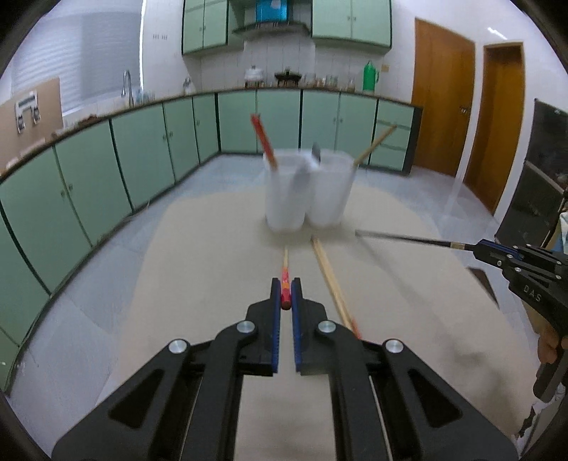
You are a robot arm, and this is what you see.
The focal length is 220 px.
Question: What distance is the spot at (210, 226) from the camera at? No need to be exact.
Answer: Close to 39cm.

Question: Is the camera closer to the spot at (458, 133) than to the spot at (146, 340)?
Answer: No.

Question: Depth to the spot at (147, 174), please. No need to be exact.
Answer: It's roughly 134cm from the lens.

Question: what depth is the spot at (116, 238) at
No need to be exact.
Answer: 112cm, roughly.

Question: Could you estimate how far the spot at (101, 264) is from the camera? No need to be exact.
Answer: 93cm or so.

Question: Say the depth of the spot at (123, 339). No need to be exact.
Answer: The spot at (123, 339) sits about 20cm away.

